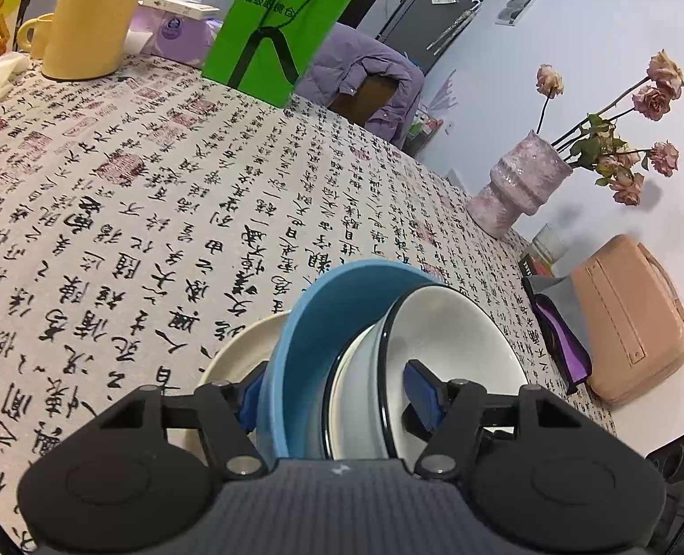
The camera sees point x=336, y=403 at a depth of 11.4 centimeters.
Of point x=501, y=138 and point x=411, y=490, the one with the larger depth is point x=501, y=138.
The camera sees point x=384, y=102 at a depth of 112.3 centimeters.
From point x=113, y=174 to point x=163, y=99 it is 20.7 centimeters.
